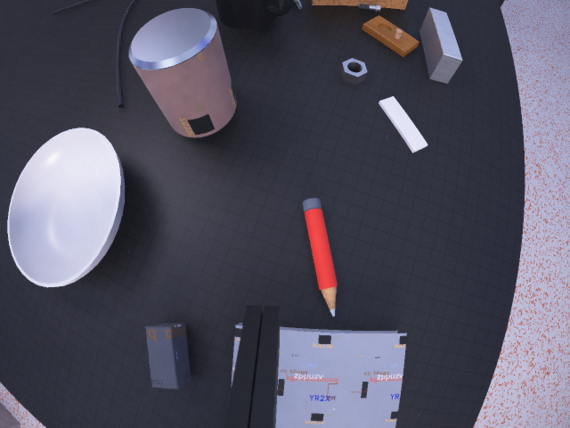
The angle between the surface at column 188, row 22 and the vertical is 90°.
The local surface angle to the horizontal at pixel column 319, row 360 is 0°.
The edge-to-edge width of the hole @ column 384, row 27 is 1.8 centimeters.
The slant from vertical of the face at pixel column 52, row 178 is 51°.
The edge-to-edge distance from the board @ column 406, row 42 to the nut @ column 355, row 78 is 6.3 centimeters.
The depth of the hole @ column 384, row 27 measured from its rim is 0.4 centimeters.
